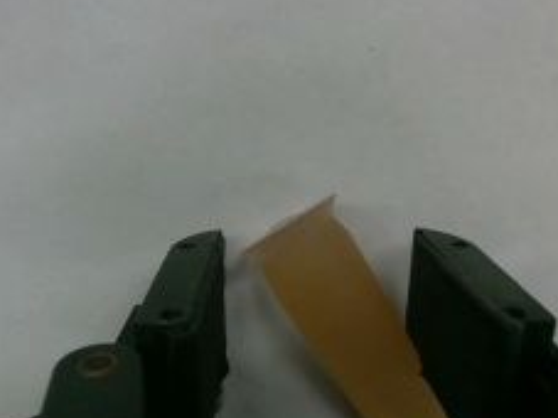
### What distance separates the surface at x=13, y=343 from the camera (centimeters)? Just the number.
10.8

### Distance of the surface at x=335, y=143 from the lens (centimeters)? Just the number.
11.4

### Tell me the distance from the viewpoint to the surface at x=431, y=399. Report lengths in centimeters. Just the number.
9.5

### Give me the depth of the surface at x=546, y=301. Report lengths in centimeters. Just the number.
11.5

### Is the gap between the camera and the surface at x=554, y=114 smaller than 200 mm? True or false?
true

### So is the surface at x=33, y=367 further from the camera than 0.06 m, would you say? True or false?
true

